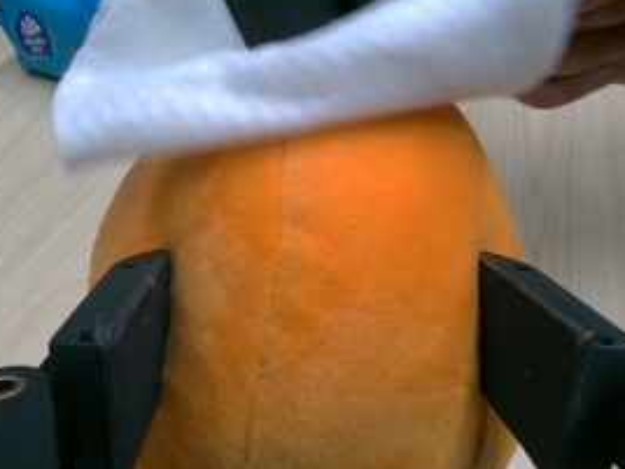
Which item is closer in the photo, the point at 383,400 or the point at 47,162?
the point at 383,400

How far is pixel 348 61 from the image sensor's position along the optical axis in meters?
0.096

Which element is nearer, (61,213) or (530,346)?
(530,346)

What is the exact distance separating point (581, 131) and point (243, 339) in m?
0.294

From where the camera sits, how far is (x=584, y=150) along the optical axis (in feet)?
0.960

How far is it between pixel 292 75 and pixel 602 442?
0.249 ft

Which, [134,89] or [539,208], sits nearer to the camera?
[134,89]

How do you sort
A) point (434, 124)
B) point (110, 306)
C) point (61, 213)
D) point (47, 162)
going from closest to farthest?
point (110, 306) → point (434, 124) → point (61, 213) → point (47, 162)

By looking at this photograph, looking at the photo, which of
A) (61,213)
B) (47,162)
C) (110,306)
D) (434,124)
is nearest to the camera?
(110,306)

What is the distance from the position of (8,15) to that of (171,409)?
321mm

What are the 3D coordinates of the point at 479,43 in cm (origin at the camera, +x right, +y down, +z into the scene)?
(3.0, -3.5, 9.7)

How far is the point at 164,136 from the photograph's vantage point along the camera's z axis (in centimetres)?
9.3

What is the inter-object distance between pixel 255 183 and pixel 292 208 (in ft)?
0.043

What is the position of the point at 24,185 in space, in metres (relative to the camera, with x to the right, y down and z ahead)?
(-0.148, -0.025, 0.250)

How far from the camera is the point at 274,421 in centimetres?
7.2

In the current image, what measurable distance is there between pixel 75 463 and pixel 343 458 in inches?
1.46

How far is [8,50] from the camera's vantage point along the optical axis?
1.166 feet

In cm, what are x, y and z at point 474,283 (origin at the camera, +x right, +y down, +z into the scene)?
(2.8, 0.9, 8.9)

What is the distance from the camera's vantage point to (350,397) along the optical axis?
0.244 feet

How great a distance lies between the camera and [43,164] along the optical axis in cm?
26.3

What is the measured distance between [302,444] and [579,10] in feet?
0.453

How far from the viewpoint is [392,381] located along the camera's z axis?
7.6 cm

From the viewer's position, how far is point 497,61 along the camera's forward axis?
100mm
